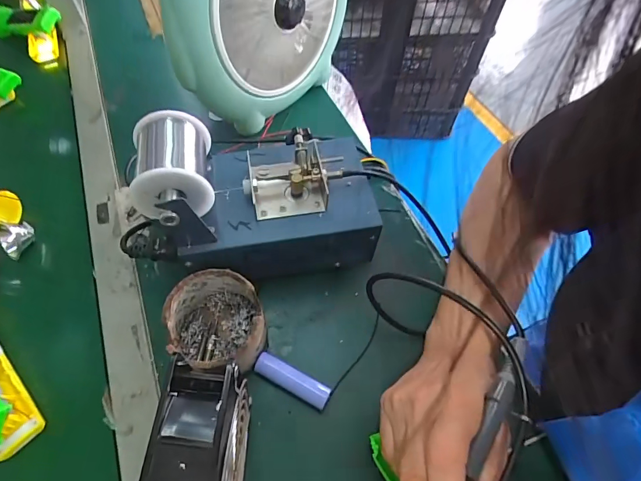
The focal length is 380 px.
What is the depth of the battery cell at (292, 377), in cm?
32.5
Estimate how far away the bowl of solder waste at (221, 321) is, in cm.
33.2
